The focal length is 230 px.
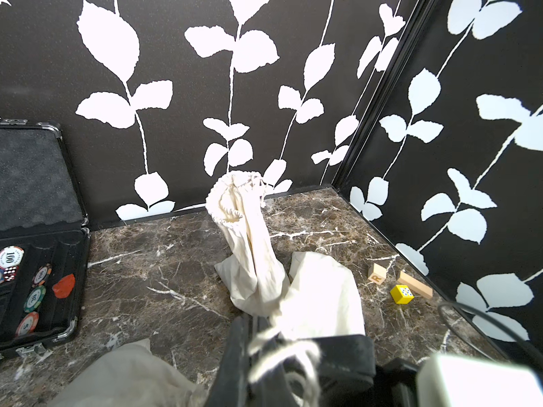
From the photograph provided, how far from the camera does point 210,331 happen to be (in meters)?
0.410

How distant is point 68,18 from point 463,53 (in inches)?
31.38

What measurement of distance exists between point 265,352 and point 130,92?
480 millimetres

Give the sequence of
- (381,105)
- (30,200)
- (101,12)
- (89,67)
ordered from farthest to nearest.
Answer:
1. (381,105)
2. (30,200)
3. (89,67)
4. (101,12)

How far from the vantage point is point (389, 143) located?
752mm

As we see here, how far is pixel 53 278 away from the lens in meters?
0.380

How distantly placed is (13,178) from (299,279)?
1.690ft

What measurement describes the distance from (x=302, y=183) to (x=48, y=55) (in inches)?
27.87

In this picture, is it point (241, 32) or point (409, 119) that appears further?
point (409, 119)

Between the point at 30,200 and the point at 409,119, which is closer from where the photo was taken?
the point at 30,200

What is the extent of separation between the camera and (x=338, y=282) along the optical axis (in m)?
0.443

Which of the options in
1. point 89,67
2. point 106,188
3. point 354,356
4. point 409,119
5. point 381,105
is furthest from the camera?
point 381,105

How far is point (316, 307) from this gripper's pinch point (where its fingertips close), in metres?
0.328

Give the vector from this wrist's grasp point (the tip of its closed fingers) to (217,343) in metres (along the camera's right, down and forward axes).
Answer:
(-0.087, 0.182, 0.304)

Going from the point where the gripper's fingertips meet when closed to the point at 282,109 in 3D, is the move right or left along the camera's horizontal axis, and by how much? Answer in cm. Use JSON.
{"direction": "right", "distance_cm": 3.6}

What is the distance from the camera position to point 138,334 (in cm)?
37.4

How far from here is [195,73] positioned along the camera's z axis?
437mm

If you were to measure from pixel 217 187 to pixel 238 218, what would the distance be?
5.2 centimetres

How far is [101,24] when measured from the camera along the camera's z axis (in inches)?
12.73

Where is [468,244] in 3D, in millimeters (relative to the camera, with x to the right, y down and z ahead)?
(497, 96, 631)

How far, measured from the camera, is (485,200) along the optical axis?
588 millimetres

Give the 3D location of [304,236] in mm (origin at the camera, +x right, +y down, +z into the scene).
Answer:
(90, 85, 651)

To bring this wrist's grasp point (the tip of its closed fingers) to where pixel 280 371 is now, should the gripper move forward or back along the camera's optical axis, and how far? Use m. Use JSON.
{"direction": "back", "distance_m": 0.030}

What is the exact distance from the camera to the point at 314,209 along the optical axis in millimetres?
752

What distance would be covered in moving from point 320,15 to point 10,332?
773mm

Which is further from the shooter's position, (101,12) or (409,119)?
(409,119)

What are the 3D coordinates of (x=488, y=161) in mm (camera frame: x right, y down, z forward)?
(496, -92, 571)
